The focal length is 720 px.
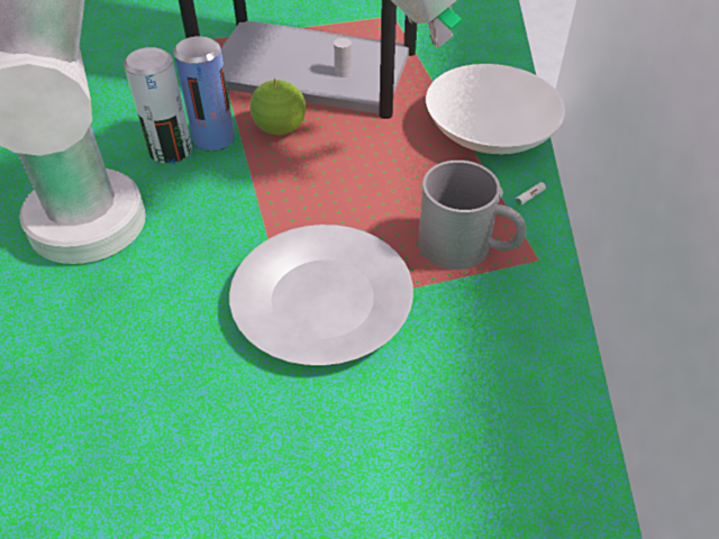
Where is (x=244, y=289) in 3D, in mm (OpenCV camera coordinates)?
(-119, 20, 748)

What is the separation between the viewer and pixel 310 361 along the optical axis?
2.246 feet

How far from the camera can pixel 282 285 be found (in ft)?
2.509

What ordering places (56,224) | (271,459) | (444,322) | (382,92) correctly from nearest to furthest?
1. (271,459)
2. (444,322)
3. (56,224)
4. (382,92)

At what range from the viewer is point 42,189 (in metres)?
0.748

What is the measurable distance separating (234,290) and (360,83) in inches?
15.66

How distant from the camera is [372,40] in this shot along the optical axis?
3.508ft

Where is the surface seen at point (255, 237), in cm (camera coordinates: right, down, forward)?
(-11.7, -3.6, 81.9)

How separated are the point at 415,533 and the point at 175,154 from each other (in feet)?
1.773

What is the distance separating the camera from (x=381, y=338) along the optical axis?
27.67 inches

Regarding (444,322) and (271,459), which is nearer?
(271,459)

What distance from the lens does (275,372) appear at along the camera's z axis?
69.8 cm

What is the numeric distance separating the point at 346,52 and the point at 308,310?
412mm

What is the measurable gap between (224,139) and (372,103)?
204mm

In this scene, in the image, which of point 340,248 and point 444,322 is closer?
point 444,322

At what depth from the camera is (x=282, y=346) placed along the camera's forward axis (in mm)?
701

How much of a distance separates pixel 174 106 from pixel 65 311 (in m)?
0.267

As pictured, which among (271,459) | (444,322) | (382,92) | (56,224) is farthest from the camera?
(382,92)

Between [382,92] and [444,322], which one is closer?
[444,322]

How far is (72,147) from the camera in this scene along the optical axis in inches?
28.29

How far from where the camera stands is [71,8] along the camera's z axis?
62.8cm

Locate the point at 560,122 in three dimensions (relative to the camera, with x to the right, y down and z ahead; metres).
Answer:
(0.252, -0.185, 0.890)

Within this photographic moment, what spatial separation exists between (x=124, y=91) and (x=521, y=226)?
1.947 ft
